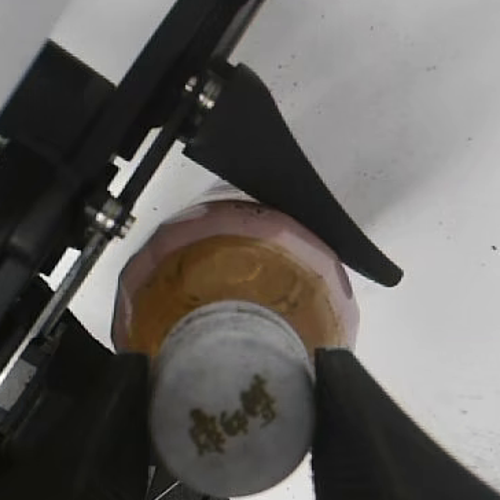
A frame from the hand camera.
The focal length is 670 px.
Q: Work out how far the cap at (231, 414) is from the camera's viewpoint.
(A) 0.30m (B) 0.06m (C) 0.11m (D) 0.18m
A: C
